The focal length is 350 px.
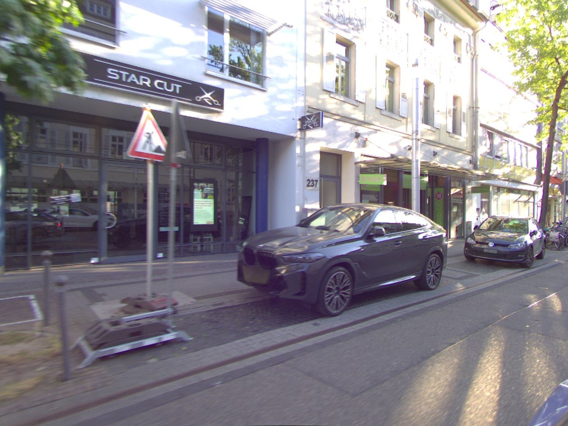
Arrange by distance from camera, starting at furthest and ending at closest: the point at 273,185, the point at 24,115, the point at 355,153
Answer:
the point at 355,153 > the point at 273,185 > the point at 24,115

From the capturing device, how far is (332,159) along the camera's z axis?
527 inches

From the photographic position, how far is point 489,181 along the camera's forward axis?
20588 millimetres

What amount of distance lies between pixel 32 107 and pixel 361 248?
7775 millimetres

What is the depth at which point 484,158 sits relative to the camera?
20278 millimetres

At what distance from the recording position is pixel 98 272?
764 centimetres

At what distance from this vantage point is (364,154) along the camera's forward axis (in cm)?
1278

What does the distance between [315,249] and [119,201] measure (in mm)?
12619

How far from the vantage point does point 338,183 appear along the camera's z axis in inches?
519

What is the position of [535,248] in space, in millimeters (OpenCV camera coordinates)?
(7566, 1036, 10538)

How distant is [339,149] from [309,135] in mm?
1924

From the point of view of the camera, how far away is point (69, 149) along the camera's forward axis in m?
8.35

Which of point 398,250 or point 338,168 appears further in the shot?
point 338,168

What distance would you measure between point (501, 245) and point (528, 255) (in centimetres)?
84

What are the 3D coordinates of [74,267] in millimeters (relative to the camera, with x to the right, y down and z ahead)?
(-4927, 1234, 8378)

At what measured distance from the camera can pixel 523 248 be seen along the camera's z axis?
1005 centimetres

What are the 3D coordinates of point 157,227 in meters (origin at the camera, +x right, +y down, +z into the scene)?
(-3.47, 0.37, 9.70)

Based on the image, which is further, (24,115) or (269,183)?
(269,183)

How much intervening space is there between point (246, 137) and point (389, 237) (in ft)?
21.9

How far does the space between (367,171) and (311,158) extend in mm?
4097

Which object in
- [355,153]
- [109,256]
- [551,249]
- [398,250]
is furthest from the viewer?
[551,249]

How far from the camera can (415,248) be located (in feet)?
21.9
